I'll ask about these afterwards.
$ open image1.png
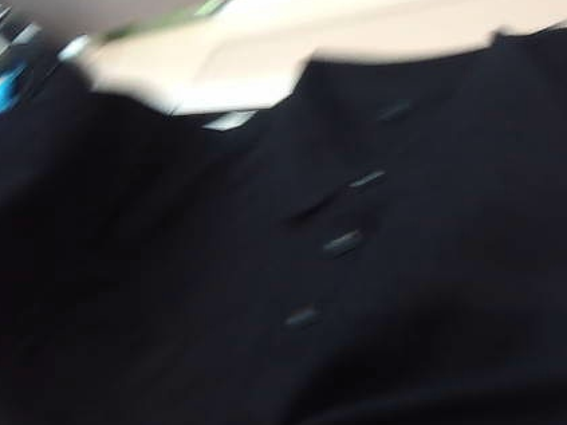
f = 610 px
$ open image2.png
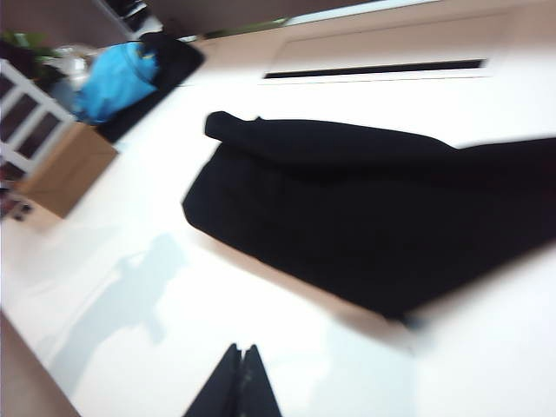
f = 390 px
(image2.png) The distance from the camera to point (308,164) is 45.5 cm.
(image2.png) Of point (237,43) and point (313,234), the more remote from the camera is point (237,43).
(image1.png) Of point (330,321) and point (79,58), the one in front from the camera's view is point (330,321).
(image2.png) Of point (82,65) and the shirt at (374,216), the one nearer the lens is the shirt at (374,216).
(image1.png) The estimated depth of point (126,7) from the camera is 69.2 cm.
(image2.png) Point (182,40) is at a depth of 97.4 cm.
